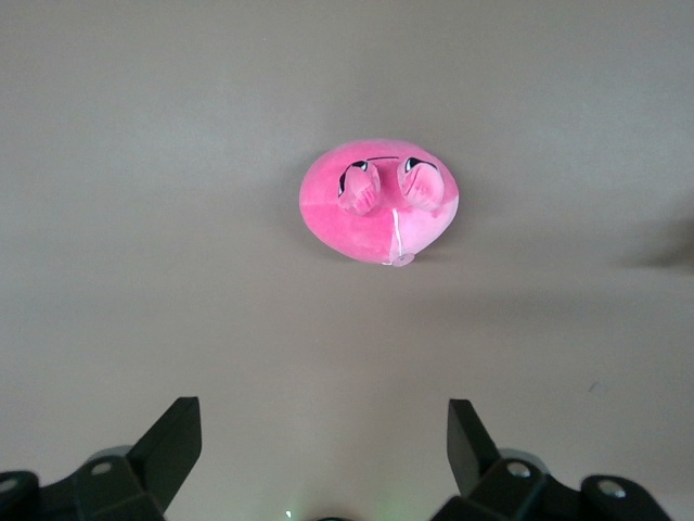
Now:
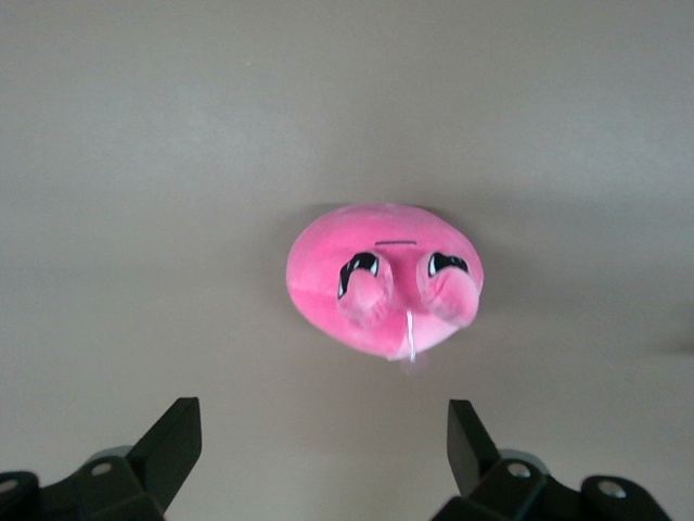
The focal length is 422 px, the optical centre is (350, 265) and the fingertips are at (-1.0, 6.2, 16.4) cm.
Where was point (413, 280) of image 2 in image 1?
[396, 182]
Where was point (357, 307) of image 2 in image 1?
[351, 193]
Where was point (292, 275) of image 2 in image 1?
[303, 196]
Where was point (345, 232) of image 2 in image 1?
[344, 155]
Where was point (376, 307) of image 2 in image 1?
[365, 192]
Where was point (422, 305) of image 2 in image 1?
[403, 199]
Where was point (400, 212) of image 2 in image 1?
[388, 140]
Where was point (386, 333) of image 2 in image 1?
[378, 233]
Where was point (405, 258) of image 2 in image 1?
[389, 168]
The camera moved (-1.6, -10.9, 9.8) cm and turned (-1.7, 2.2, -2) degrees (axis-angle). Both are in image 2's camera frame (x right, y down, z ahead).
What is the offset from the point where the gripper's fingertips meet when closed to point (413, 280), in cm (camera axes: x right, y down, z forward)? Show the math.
Same point in image 1: (396, 182)
Lens distortion: small
Without the rotation = (396, 182) rotated by (1.7, -2.2, 2) degrees = (383, 171)
Disparity in y = 171 − 280 = -109 px
Pixels from centre = 171 − 265 = -94 px
Depth = (focal length × move down − pixels from centre × move ahead) ÷ disparity = (422 × (-10.9) − (-94) × 9.8) ÷ (-109) = (-4599.8 − (-921.2)) ÷ (-109) = -3678.6 ÷ (-109) = 33.7 cm
Right of the camera = (x − centre x) × depth ÷ focal length = (413 − 350) × 33.7 ÷ 422 = 5.0 cm
Down from the camera = (y − centre y) × depth ÷ focal length = (280 − 265) × 33.7 ÷ 422 = 1.2 cm
Offset = (right, down, depth) − fingertips = (5.0, 1.2, 33.7) − (-1.0, 6.2, 16.4) = (6.0, -5.0, 17.3) cm
Would closing now pinch that exact spot? no
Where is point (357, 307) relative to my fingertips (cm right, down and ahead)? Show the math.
Same point in image 1: (351, 193)
Lens distortion: small
Without the rotation = (351, 193) rotated by (1.7, -2.2, 2) degrees = (338, 180)
Disparity in y = 180 − 307 = -127 px
Pixels from centre = 180 − 265 = -85 px
Depth = (focal length × move down − pixels from centre × move ahead) ÷ disparity = (422 × (-10.9) − (-85) × 9.8) ÷ (-127) = (-4599.8 − (-833)) ÷ (-127) = -3766.8 ÷ (-127) = 29.7 cm
Right of the camera = (x − centre x) × depth ÷ focal length = (357 − 350) × 29.7 ÷ 422 = 0.5 cm
Down from the camera = (y − centre y) × depth ÷ focal length = (307 − 265) × 29.7 ÷ 422 = 3.0 cm
Offset = (right, down, depth) − fingertips = (0.5, 3.0, 29.7) − (-1.0, 6.2, 16.4) = (1.5, -3.2, 13.3) cm
Would closing now pinch that exact spot? no
